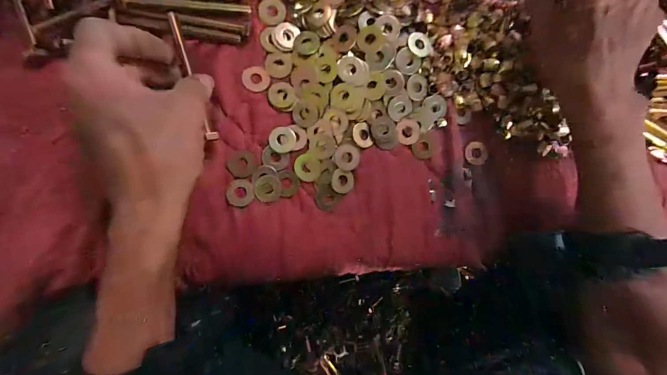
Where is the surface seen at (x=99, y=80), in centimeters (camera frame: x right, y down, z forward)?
(-13.5, -6.2, 18.0)

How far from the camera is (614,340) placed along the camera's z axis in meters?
0.269

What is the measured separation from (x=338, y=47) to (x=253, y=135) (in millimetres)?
114

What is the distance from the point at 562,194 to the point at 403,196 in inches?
6.04

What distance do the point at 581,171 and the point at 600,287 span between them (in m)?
0.108

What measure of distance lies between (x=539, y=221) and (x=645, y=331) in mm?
114

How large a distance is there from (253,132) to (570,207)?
1.013ft

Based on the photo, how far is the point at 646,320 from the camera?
0.246m

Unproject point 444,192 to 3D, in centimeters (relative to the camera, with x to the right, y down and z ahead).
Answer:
(11.2, 0.5, 30.5)

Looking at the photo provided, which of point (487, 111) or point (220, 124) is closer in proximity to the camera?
point (220, 124)

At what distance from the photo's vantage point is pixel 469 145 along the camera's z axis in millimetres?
314

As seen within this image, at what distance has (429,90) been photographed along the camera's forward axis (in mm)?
299

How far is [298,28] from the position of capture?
0.288 meters

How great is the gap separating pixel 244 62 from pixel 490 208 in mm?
301

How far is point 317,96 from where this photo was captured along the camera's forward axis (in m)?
0.283

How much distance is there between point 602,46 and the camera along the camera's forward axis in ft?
0.757

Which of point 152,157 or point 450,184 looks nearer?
point 152,157

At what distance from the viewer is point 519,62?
29.4 cm

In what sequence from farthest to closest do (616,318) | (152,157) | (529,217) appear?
(529,217) > (616,318) > (152,157)

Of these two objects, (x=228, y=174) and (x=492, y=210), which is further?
(x=492, y=210)

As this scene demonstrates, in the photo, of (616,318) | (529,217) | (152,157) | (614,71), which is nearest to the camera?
(152,157)

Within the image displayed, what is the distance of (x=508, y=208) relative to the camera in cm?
33.2

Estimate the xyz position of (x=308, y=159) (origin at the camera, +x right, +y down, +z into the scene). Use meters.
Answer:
(-0.023, -0.027, 0.288)
